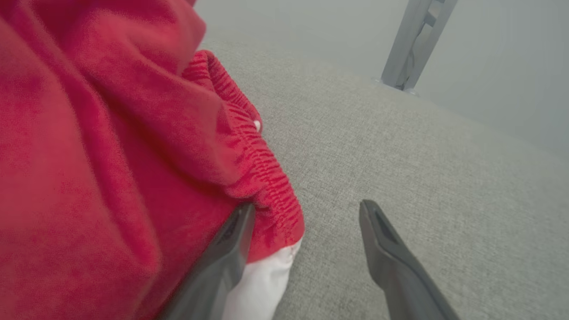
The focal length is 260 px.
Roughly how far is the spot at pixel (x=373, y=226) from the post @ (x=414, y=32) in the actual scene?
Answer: ~500 millimetres
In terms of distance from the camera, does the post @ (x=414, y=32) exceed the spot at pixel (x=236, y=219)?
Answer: Yep
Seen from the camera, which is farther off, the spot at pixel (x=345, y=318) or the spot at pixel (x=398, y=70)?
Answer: The spot at pixel (x=398, y=70)
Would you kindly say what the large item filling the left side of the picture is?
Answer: Red cloth
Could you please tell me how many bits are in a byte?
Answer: Eight
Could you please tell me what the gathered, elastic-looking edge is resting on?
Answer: A grey surface
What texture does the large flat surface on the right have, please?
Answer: Fine, speckled and fabric-like
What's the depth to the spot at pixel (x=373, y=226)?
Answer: ~89 millimetres
